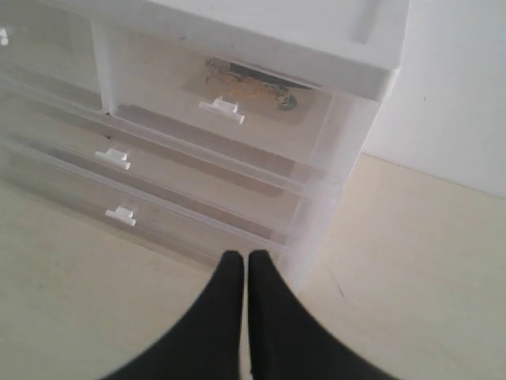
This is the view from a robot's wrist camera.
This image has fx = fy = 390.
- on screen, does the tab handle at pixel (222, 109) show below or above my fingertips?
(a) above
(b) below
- a
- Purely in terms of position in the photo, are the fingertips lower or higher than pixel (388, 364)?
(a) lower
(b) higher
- b
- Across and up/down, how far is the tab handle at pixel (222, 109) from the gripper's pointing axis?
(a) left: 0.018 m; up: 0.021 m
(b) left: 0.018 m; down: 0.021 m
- a
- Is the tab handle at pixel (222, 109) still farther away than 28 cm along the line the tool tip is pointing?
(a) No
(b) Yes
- a
